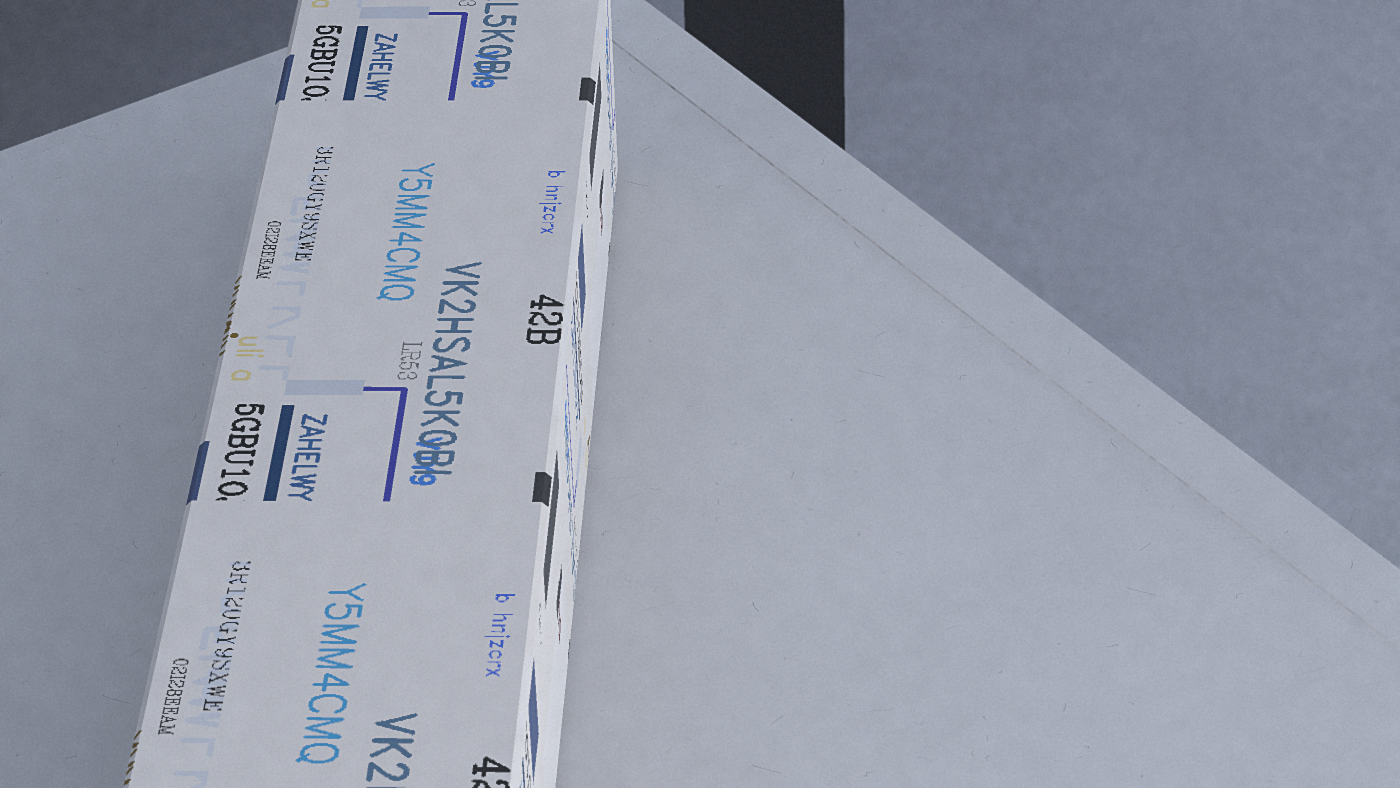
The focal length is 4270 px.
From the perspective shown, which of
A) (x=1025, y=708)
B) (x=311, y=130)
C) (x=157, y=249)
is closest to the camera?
(x=1025, y=708)

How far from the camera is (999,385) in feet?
1.983

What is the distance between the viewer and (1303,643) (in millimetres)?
557

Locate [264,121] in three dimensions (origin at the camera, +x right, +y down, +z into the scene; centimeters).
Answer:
(-6.8, -4.2, 66.5)

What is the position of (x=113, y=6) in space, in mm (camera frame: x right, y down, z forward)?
(-396, -262, 2884)

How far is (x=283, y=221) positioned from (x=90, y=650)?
6.3 centimetres

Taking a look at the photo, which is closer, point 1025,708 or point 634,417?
point 1025,708

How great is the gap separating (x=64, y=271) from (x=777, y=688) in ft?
0.470

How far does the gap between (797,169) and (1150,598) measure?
0.113 m

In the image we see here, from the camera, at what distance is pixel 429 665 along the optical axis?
1.641 ft

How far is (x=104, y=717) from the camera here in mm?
551

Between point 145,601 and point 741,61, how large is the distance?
1.477 m

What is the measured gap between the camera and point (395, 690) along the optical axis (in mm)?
497

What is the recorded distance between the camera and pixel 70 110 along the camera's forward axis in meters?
2.780

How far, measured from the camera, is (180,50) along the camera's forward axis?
283.7cm

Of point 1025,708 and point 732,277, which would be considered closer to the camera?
point 1025,708

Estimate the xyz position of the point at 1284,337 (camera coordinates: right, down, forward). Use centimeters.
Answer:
(34.8, -3.4, 254.4)

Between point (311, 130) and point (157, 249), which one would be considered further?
point (157, 249)

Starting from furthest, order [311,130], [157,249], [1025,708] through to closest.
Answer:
[157,249] → [311,130] → [1025,708]

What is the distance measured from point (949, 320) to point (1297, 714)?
0.318 ft

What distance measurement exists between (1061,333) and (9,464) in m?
0.150

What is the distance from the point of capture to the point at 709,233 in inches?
25.07

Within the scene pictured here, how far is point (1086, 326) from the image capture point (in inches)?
100.72
